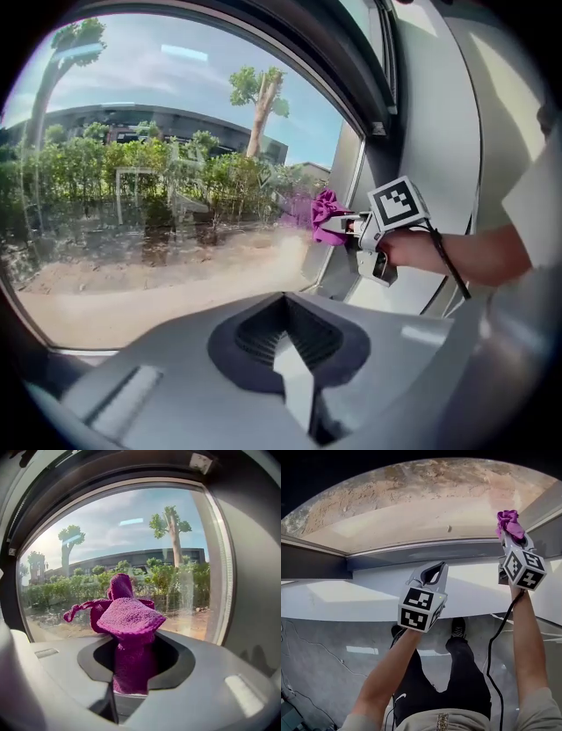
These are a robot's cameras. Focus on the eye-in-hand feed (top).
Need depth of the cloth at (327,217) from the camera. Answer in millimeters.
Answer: 259 mm
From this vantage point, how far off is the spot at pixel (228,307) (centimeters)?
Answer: 7.6 cm
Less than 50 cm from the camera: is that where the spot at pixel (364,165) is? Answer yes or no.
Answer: yes
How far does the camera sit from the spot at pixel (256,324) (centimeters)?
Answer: 7.0 cm
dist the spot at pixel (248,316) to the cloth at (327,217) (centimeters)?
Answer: 23.2 cm
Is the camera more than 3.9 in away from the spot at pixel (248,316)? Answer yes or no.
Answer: no
